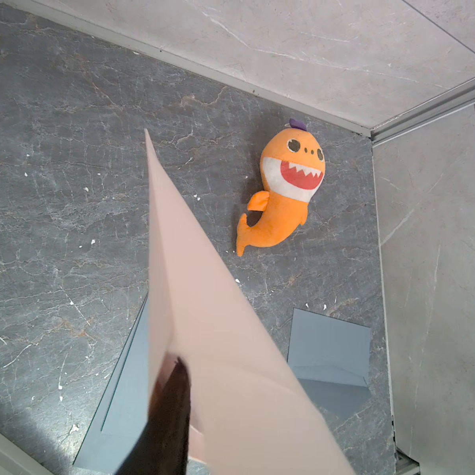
Operator: Pulled directly away from the camera, would the pink envelope lead the way ahead of the orange plush?
(a) yes
(b) no
Robot: (b)
Operator: If the true camera distance of the pink envelope were mistakenly recorded as the distance of the orange plush, would the recorded value for the orange plush be too high or too low?
(a) too low
(b) too high
Robot: (a)
Operator: If the gripper's shell got scuffed by the orange plush, which side, right or left in the camera's view, would the scuff most likely be on?
(a) right
(b) left
Robot: (a)
Operator: Once the picture is rotated 180 degrees, which would have the smaller top-origin y pixel value, the pink envelope or the orange plush?
(a) the pink envelope
(b) the orange plush
Robot: (a)
